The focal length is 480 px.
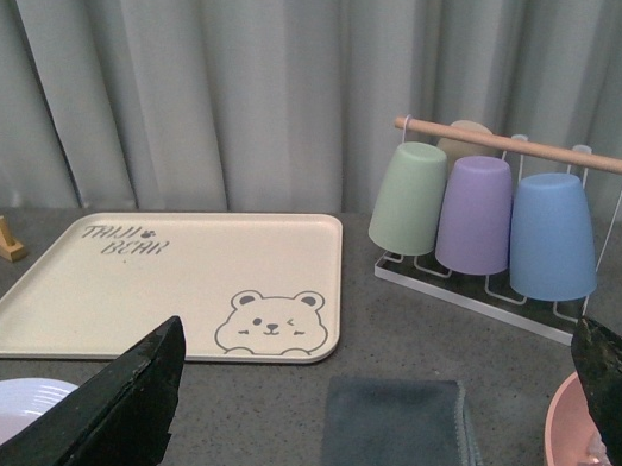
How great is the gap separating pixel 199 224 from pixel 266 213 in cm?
9.9

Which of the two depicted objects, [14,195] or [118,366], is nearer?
[118,366]

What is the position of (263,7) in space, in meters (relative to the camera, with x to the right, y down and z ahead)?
(-0.056, -0.268, 0.559)

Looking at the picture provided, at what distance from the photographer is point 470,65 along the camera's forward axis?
23.96 inches

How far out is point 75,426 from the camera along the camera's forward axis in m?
0.07

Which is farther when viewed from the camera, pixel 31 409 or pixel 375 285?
pixel 375 285

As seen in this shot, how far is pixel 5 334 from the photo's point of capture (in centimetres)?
51.4

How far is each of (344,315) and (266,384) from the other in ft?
0.39

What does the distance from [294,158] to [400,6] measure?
0.783 ft

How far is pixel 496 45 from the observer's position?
22.86 inches

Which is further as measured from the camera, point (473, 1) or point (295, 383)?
point (473, 1)

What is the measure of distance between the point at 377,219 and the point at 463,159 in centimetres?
11.3

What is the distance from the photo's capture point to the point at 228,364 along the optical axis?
46.4 cm

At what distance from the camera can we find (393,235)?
0.51 metres

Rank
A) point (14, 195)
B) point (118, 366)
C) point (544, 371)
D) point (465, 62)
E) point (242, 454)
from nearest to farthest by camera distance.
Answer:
1. point (118, 366)
2. point (242, 454)
3. point (544, 371)
4. point (465, 62)
5. point (14, 195)

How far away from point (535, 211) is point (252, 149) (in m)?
0.39

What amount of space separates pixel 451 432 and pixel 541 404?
0.305 feet

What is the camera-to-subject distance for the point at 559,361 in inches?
17.57

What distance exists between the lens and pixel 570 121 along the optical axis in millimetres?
614

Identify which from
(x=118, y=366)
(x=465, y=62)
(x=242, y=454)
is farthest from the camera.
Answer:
(x=465, y=62)

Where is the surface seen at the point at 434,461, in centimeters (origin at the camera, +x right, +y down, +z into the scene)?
(9.4, 17.3, 35.6)

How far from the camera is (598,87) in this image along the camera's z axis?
61.0cm

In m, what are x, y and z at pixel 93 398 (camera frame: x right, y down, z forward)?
(-0.034, 0.026, 0.076)
